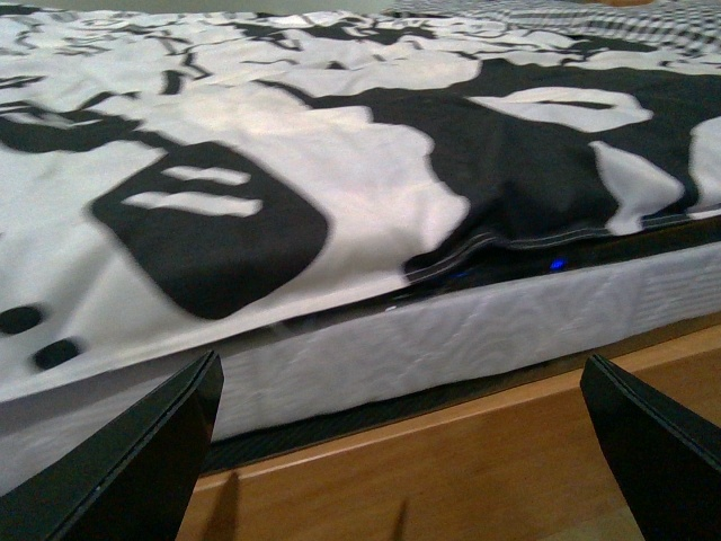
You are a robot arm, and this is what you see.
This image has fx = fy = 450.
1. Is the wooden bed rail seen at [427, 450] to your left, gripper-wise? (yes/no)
No.
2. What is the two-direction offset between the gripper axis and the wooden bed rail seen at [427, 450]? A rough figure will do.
2 centimetres right, 11 centimetres down.
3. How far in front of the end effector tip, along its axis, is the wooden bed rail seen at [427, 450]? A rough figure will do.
7 centimetres.
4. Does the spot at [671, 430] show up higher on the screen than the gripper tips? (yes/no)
No.
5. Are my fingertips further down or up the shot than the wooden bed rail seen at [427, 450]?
Up.
